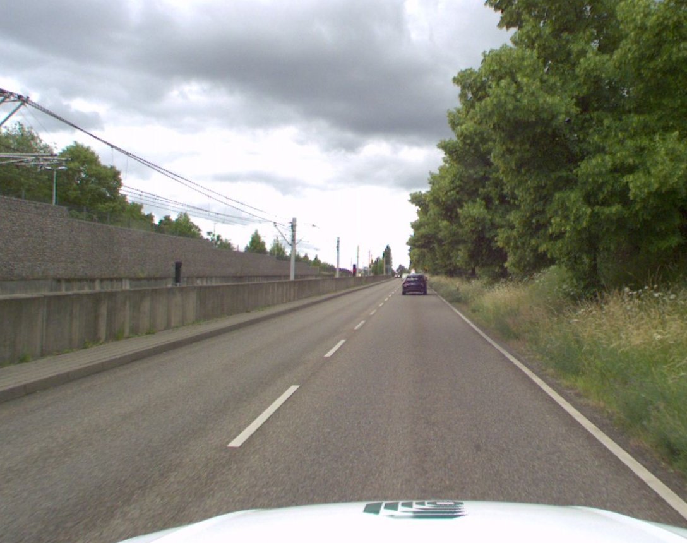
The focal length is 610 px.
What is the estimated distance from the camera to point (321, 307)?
28.6 m

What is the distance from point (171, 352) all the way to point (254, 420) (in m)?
6.73

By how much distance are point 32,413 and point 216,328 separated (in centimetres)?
936

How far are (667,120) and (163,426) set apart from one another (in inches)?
430

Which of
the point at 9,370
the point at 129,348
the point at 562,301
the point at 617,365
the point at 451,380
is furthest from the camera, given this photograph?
the point at 562,301

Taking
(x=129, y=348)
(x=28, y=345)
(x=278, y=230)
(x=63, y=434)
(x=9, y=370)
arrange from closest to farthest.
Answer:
(x=63, y=434) → (x=9, y=370) → (x=28, y=345) → (x=129, y=348) → (x=278, y=230)

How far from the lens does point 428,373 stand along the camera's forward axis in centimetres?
918

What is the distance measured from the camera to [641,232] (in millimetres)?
11874

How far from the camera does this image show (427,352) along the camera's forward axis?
1162 centimetres

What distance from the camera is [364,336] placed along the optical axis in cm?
1506

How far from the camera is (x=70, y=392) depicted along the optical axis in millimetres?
8554

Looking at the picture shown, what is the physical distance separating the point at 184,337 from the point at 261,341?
1698 mm

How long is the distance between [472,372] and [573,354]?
165 cm

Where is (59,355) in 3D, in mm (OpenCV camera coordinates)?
(-4718, 1410, 10948)

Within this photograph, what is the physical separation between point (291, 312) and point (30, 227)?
11179 mm

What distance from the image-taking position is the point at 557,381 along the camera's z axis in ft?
27.0

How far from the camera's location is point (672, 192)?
9.81m

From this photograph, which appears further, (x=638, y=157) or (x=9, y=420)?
(x=638, y=157)

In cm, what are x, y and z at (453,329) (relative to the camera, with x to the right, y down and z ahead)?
(305, 156, 1627)

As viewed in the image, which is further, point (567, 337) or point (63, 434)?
point (567, 337)

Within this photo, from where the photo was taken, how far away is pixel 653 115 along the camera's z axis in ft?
38.3

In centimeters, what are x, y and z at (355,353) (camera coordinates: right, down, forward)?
(29, 156, 1184)

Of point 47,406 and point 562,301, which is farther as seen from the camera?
point 562,301
